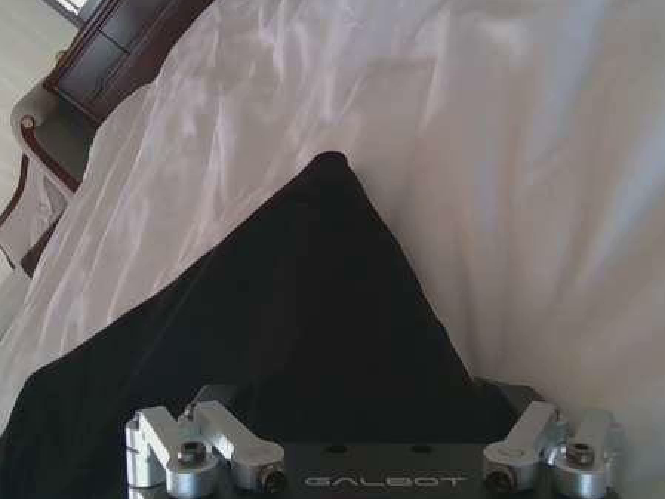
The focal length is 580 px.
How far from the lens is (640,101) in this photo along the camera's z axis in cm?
21.8

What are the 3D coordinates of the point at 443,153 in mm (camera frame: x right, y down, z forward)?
(56, -48, 294)

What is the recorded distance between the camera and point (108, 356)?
0.327 metres

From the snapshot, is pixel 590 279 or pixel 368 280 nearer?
pixel 590 279

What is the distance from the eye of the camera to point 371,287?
0.245 meters

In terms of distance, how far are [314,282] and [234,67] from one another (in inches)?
22.55

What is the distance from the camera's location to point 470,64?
320 mm

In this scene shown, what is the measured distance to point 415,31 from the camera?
415 millimetres

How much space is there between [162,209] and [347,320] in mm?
420

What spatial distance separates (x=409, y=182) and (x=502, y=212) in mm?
70

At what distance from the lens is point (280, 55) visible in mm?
597

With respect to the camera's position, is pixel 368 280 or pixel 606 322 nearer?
pixel 606 322

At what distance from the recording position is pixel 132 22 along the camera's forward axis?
2.769 metres

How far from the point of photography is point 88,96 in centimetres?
290.0

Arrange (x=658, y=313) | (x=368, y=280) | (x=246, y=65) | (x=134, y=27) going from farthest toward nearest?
1. (x=134, y=27)
2. (x=246, y=65)
3. (x=368, y=280)
4. (x=658, y=313)

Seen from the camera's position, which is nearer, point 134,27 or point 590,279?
point 590,279

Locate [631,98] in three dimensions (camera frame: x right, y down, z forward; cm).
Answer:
(11.5, -5.8, 22.2)

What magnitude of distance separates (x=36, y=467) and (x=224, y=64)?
2.045ft

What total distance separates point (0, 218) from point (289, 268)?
151.74 inches

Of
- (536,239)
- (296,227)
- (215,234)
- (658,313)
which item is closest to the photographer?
(658,313)

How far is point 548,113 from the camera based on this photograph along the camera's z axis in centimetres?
25.2

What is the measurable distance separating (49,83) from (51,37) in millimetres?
491

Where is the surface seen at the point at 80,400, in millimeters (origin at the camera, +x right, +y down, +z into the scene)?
(-138, 83, 317)
